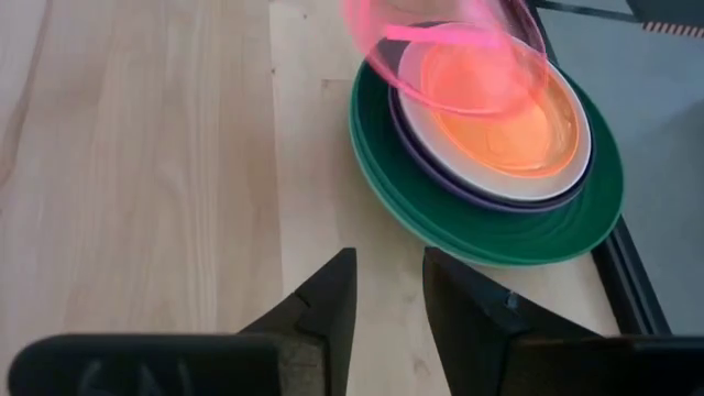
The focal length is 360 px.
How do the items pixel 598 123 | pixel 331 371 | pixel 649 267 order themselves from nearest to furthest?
1. pixel 331 371
2. pixel 598 123
3. pixel 649 267

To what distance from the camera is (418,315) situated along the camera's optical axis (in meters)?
0.286

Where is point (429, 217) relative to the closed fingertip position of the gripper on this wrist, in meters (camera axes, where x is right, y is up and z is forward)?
(0.046, 0.005, 0.156)

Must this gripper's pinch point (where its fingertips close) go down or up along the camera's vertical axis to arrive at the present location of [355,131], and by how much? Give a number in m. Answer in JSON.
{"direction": "up", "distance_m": 0.072}

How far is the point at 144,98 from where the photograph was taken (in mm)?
305

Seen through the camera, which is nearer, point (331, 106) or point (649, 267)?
point (331, 106)

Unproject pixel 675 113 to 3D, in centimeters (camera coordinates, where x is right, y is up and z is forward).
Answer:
(178.5, 46.7, 195.0)

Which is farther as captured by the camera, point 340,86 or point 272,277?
point 340,86

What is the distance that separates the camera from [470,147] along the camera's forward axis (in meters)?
0.287

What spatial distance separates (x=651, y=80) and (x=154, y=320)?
268.3 centimetres

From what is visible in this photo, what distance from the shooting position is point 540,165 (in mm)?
293

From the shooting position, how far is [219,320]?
9.92 inches

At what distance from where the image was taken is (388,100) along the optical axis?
0.303m

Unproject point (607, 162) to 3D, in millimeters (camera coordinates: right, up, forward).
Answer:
(229, 32, 317)

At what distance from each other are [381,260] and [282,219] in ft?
0.290

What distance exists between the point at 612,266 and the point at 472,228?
0.162m

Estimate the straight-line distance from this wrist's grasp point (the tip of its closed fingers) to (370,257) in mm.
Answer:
189

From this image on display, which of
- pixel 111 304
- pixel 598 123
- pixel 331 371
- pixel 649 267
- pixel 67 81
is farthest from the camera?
pixel 649 267

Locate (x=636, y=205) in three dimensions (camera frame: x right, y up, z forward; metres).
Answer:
(1.293, -0.031, 1.609)

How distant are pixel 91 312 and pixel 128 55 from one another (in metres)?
0.223

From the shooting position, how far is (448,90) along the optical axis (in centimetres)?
32.3

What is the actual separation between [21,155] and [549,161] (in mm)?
413

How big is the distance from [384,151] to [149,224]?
0.617ft

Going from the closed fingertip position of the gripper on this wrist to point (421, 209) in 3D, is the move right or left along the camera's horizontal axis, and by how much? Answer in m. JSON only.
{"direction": "right", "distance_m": 0.041}

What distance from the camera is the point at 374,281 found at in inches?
11.37

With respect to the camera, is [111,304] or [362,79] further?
[362,79]

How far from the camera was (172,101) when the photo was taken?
12.19 inches
